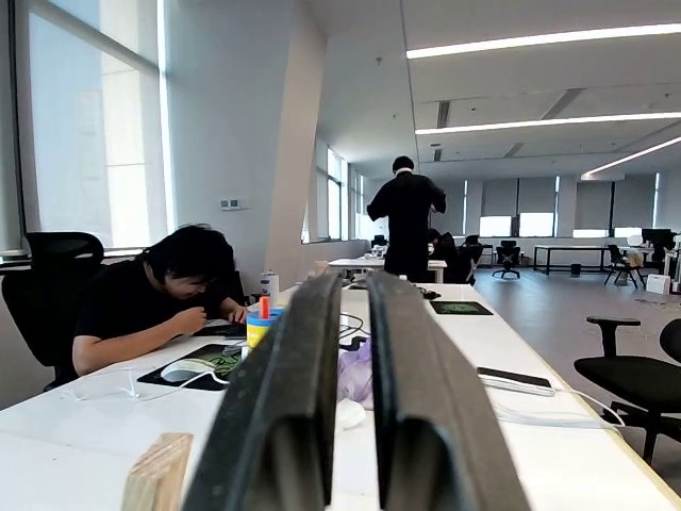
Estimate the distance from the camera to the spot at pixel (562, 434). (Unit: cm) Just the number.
56.9
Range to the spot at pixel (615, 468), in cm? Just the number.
47.7
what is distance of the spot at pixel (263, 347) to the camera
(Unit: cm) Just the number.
6.6
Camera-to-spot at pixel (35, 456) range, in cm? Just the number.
50.7
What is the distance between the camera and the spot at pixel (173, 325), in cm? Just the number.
104.2
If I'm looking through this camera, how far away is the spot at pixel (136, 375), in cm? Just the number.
82.9
